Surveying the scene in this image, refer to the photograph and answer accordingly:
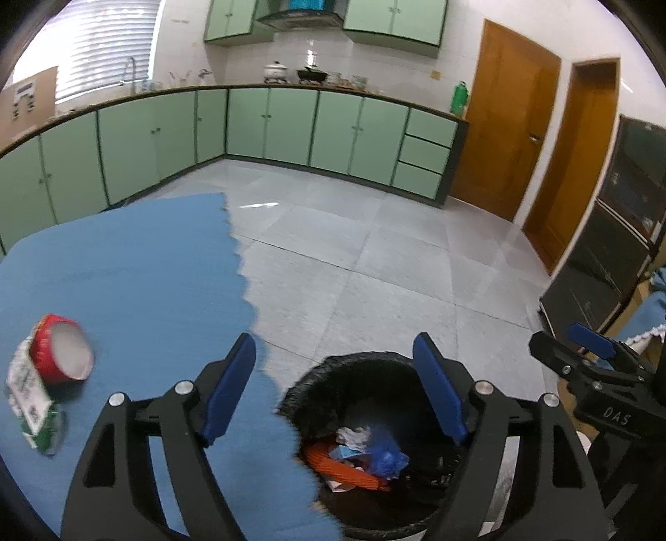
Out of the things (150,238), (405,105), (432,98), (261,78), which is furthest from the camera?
(261,78)

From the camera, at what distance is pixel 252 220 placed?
1.29m

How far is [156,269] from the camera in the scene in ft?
0.73

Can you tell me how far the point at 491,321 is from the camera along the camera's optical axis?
0.96m

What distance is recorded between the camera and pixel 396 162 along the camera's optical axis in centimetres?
177.1

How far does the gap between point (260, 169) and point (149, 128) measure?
1.02 meters

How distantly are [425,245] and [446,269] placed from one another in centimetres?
21.2

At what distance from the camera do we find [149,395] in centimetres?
12.8

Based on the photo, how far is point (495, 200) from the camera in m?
2.08

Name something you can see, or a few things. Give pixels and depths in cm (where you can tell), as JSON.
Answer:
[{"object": "blue table", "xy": [125, 271], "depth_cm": 21.2}, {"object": "black-lined trash bin", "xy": [375, 362], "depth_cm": 41.7}, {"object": "dark cabinet", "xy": [604, 250]}, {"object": "red cup", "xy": [63, 354]}, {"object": "blue plastic bag", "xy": [387, 458], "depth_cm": 41.9}, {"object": "green-white wrapper", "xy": [31, 404]}]

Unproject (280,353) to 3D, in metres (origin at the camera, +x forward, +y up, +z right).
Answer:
(0.721, -0.238, -0.163)

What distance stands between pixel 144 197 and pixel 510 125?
307.1 cm

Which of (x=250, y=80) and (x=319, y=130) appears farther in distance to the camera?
(x=250, y=80)

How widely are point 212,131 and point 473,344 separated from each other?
2.44 m

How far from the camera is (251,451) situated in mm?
119

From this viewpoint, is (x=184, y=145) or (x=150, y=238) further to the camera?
(x=184, y=145)

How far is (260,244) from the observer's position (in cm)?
113.0

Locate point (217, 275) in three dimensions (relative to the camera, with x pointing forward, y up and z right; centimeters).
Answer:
(22.8, -0.2, -11.3)
